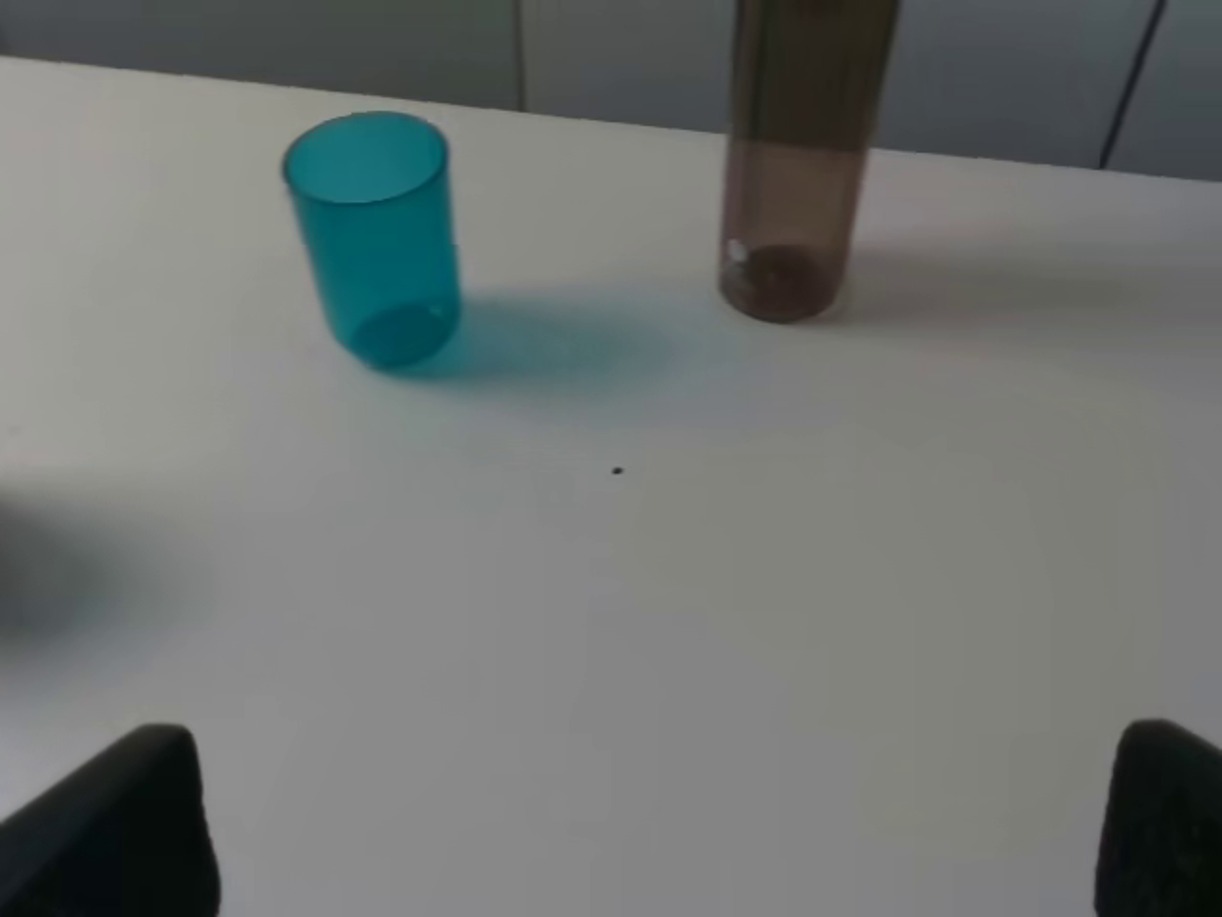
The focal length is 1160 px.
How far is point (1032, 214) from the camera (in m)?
0.623
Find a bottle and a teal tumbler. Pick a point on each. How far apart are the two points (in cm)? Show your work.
Bottle: pixel (808, 56), depth ≈ 45.9 cm
Teal tumbler: pixel (367, 176), depth ≈ 55.7 cm
Offset across the image ≈ 19.5 cm
Depth offset = 55.7 − 45.9 = 9.8 cm
Straight-line distance = √(offset across the image² + depth offset²) = √(19.5² + 9.8²) = 21.8 cm
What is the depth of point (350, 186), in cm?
55.6
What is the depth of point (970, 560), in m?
0.469
